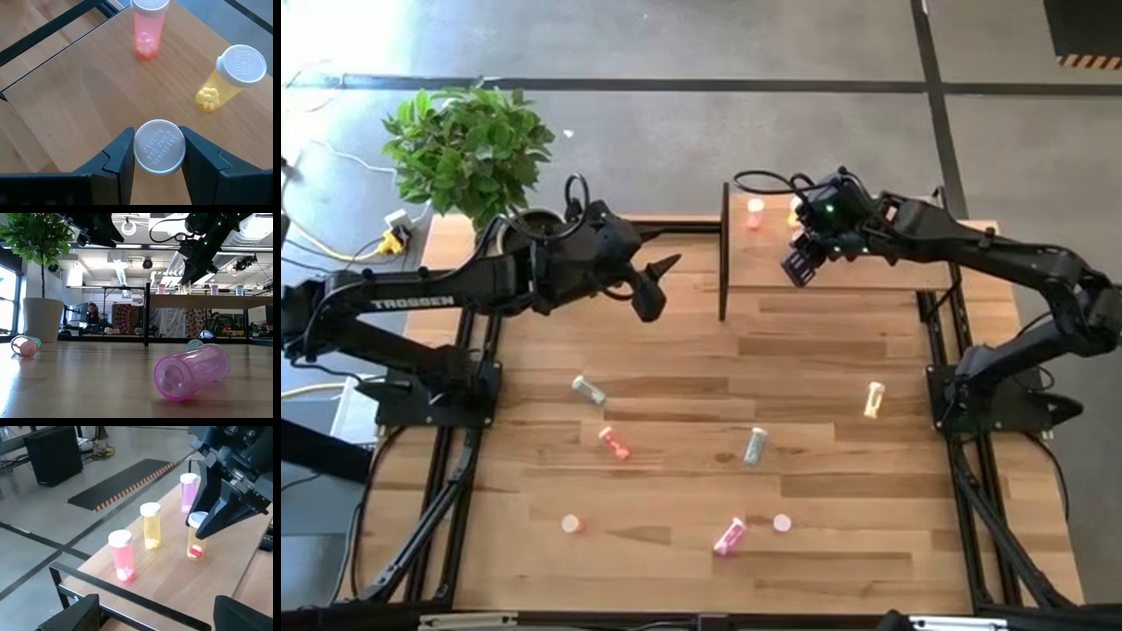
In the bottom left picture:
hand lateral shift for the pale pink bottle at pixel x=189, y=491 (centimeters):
right 7.2
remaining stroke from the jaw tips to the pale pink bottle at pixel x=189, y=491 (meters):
0.354
